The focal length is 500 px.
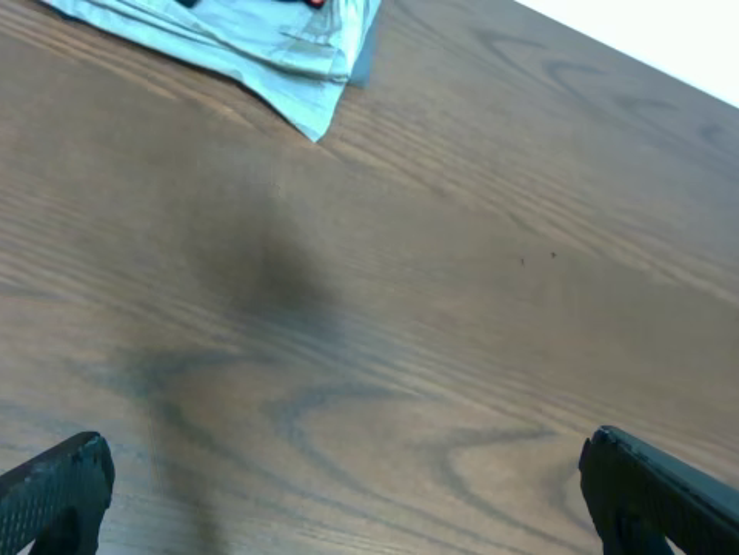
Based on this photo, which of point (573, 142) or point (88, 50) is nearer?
point (88, 50)

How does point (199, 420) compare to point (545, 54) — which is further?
point (545, 54)

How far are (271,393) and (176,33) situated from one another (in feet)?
0.905

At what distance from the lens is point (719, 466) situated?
0.434 metres

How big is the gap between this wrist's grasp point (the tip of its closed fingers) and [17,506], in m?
0.052

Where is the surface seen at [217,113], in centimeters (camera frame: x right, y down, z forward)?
(-12.2, -13.2, 39.6)

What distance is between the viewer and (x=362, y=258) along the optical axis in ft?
1.279

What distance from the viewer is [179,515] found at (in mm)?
275

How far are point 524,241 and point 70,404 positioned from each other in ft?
1.233

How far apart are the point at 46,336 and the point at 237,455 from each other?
0.438ft

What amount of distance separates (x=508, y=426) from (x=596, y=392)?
0.096 meters

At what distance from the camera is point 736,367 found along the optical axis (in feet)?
1.622

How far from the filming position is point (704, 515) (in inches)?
2.62

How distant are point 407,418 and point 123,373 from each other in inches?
7.35

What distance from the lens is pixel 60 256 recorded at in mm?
308

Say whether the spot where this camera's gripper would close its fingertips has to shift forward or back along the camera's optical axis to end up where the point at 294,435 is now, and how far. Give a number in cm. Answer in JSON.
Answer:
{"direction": "forward", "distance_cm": 22.1}

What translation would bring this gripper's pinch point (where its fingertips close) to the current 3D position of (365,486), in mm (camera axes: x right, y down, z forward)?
(2, 100, 225)

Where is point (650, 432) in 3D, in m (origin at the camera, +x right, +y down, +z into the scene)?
(0.233, 0.129, 0.422)

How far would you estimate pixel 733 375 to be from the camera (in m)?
0.487

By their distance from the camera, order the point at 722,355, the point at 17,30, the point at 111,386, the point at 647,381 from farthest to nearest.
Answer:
the point at 722,355 → the point at 647,381 → the point at 17,30 → the point at 111,386

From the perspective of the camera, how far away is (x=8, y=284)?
0.290 meters

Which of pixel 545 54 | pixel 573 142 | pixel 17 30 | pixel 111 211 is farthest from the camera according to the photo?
pixel 545 54

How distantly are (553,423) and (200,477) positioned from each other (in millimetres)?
262

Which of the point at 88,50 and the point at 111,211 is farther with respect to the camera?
the point at 88,50

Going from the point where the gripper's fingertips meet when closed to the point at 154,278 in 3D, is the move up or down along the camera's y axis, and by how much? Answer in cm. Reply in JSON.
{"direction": "up", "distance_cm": 3.3}

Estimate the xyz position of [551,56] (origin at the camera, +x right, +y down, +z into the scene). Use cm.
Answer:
(21.8, -26.5, 60.5)

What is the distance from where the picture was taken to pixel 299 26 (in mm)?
399
